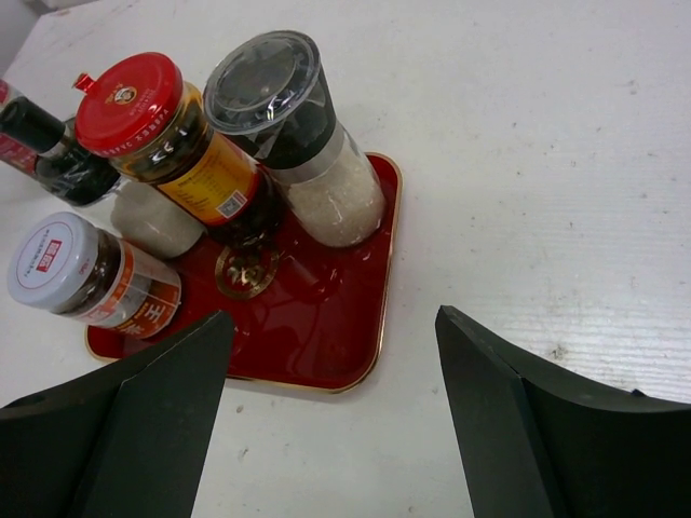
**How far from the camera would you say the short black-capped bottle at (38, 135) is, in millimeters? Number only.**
245

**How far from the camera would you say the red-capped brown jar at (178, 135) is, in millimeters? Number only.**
227

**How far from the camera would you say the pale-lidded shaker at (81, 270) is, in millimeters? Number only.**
248

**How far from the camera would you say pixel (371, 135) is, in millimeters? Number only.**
337

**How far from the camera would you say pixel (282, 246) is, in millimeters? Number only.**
319

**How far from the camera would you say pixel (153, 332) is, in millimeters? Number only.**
316

